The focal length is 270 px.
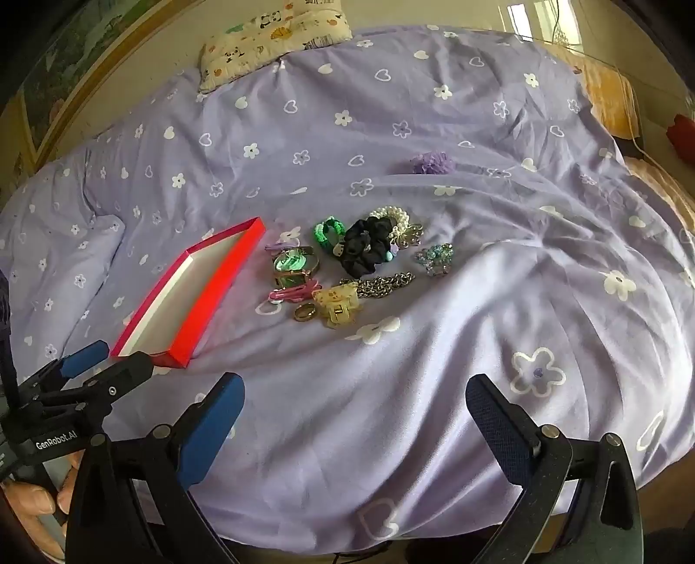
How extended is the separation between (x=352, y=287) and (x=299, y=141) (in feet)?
1.703

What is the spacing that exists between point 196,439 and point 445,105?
0.661 meters

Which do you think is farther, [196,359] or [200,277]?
[200,277]

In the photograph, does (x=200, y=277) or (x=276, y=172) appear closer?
(x=200, y=277)

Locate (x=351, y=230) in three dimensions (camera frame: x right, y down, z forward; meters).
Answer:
(-0.002, -0.081, 0.313)

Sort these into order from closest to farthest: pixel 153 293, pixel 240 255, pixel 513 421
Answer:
pixel 513 421 < pixel 240 255 < pixel 153 293

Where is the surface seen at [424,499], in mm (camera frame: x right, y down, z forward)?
(43, 120, 122)

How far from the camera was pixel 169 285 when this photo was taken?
0.430 meters

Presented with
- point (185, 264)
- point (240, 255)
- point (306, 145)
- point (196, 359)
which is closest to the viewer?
point (196, 359)

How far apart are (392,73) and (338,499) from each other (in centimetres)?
73.1

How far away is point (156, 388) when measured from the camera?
0.192 m

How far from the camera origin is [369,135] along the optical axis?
0.539 m

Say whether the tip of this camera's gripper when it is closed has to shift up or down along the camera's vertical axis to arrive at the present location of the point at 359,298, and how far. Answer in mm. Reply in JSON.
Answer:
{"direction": "up", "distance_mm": 36}

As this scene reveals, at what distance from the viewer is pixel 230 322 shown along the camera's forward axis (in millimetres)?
277

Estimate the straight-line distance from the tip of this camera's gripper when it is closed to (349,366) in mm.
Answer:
46

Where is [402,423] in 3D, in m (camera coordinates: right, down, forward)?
(0.030, 0.077, 0.150)

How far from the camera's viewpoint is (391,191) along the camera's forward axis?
0.387 m

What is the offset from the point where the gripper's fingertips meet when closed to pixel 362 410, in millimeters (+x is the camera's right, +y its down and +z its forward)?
(5, 36, 31)

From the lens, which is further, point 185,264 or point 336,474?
point 185,264

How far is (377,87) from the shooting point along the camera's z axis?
473 millimetres

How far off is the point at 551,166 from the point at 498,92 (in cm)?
20.8

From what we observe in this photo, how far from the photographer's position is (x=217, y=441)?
0.076 meters

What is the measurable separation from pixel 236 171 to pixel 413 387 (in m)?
0.668

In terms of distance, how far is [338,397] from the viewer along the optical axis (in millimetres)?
169

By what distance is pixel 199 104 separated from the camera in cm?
49.4

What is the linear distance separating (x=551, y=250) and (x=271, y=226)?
41.6 centimetres

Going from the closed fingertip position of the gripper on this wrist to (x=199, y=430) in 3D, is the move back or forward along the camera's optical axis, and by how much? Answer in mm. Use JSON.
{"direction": "back", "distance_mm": 62}
